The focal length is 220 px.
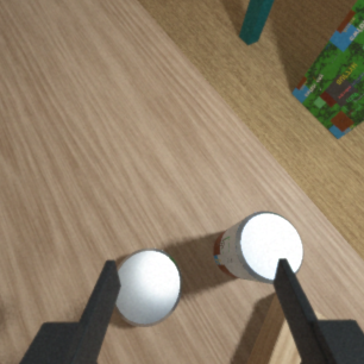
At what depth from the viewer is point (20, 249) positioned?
0.304 metres

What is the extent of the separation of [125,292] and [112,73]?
386mm

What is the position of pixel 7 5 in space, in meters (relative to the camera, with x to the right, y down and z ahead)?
(-0.378, -0.388, 0.474)

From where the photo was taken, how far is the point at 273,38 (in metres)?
1.505

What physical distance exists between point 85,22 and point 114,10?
2.98 inches

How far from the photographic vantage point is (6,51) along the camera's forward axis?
427mm

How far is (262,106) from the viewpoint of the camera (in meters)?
1.278

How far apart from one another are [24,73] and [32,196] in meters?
0.251

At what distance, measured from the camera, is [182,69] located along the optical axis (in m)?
0.435

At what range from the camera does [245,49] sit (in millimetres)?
1449

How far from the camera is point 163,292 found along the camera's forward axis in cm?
26.1

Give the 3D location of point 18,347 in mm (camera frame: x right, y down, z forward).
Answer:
(-188, 191, 267)

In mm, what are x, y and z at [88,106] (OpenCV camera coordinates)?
(-166, -138, 391)

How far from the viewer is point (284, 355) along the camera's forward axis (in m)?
0.234

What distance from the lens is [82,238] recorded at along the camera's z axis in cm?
31.2
